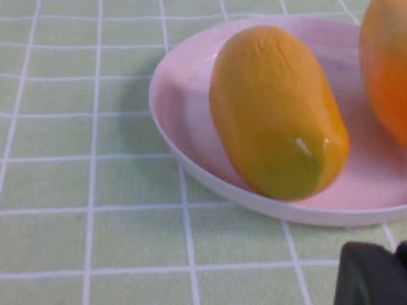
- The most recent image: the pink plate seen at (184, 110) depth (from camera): 34.1 centimetres
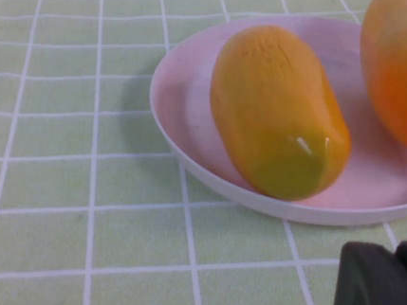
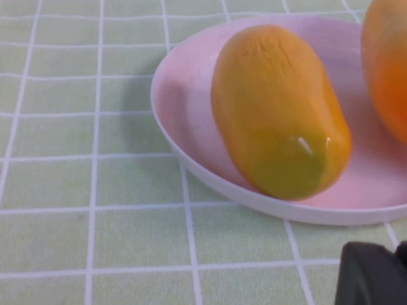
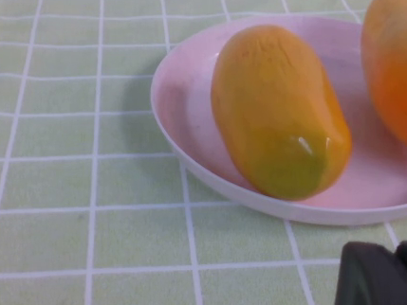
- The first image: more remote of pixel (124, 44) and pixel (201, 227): pixel (124, 44)
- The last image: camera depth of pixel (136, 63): 38.0 centimetres
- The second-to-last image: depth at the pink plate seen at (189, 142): 31.8 centimetres
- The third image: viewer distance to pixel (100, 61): 38.0 centimetres
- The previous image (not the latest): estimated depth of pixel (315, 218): 26.9 centimetres
